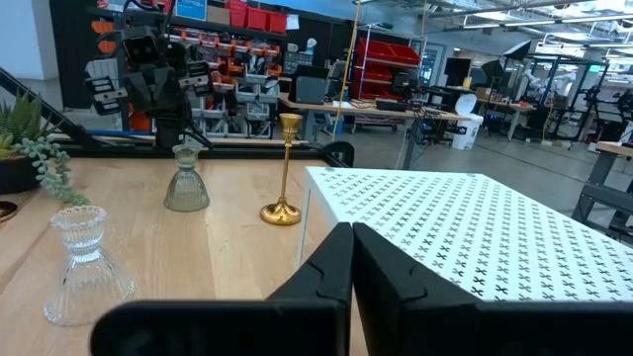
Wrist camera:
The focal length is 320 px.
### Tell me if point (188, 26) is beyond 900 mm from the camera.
yes

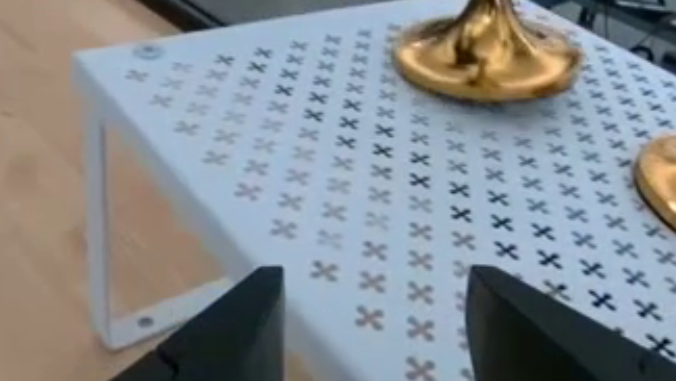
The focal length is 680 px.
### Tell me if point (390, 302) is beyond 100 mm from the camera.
yes

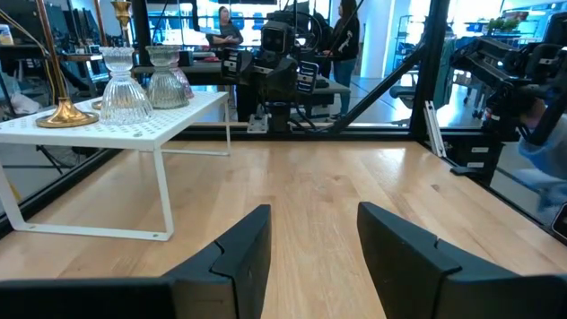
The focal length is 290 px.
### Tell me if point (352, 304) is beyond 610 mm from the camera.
no

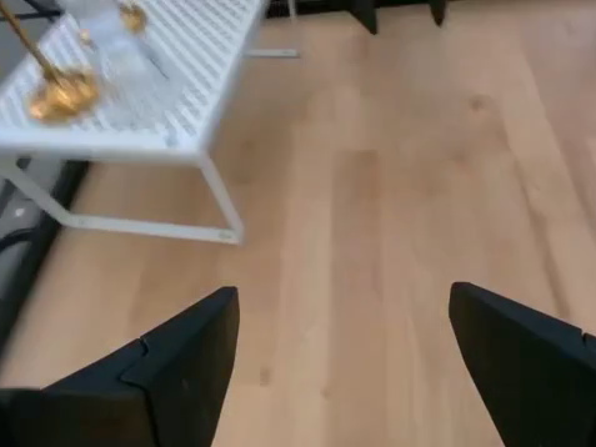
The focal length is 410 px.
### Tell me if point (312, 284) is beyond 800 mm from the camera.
no

